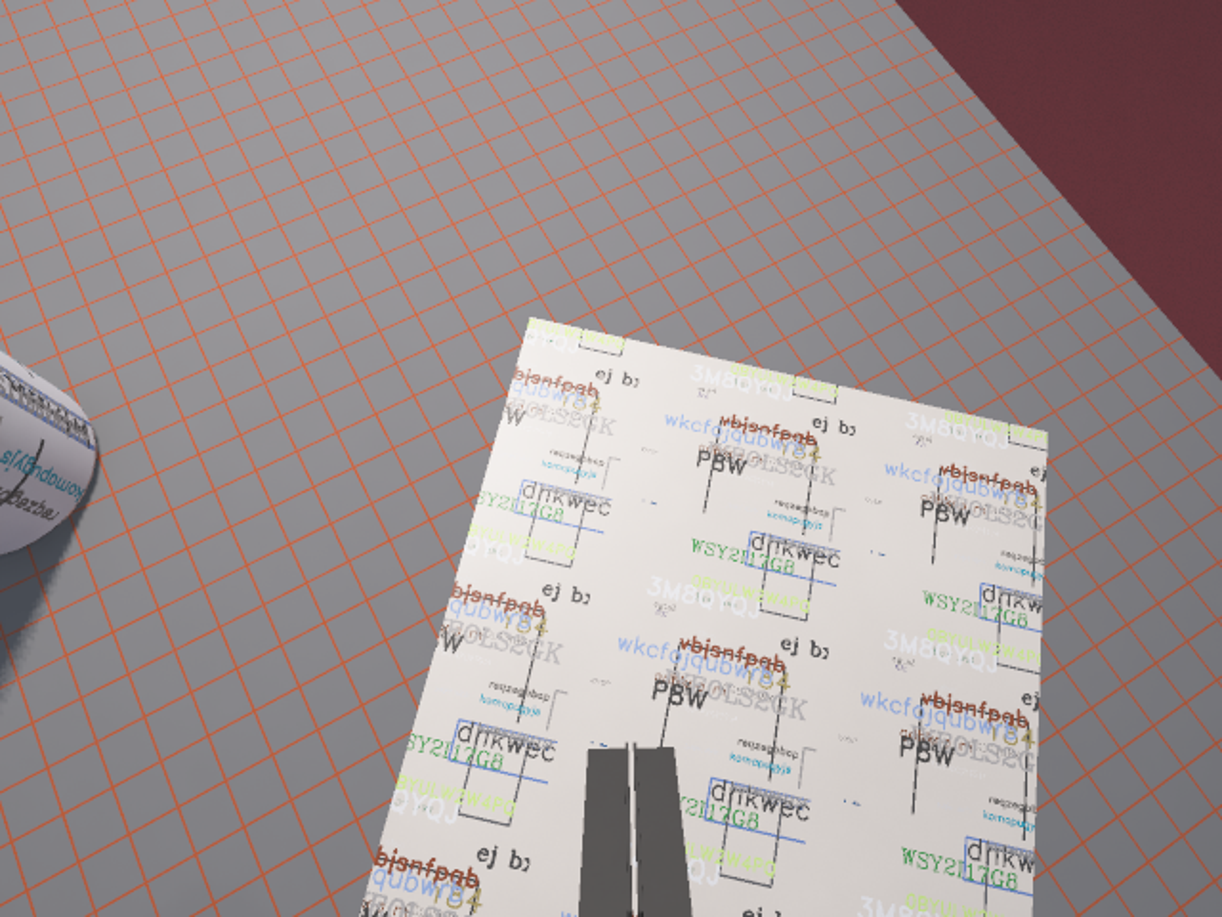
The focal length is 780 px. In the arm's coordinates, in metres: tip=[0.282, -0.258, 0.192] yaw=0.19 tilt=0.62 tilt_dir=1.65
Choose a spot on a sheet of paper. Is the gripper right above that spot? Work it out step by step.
Sheet of paper: at (736, 642)
Spot straight below the gripper: (602, 760)
Offset right in the picture ≈ 0.047 m
Offset up in the picture ≈ 0.038 m
Picture right, in the arm's axes = (cos(yaw), sin(yaw)) = (cos(0.19), sin(0.19)) = (0.982, 0.189)
Picture up, in the arm's axes = (-sin(yaw), cos(yaw)) = (-0.189, 0.982)
Move = offset right * picture right + offset up * picture up = 0.047 * (0.982, 0.189) + 0.038 * (-0.189, 0.982) = (0.039, 0.046) m
Target = tip + move = (0.282, -0.258) + (0.039, 0.046) = (0.321, -0.212) m
Length of the move = sqrt(0.039^2 + 0.046^2) = 0.060 m
Lined up (within 0.02 m)? 0.060 >= 0.02, so no
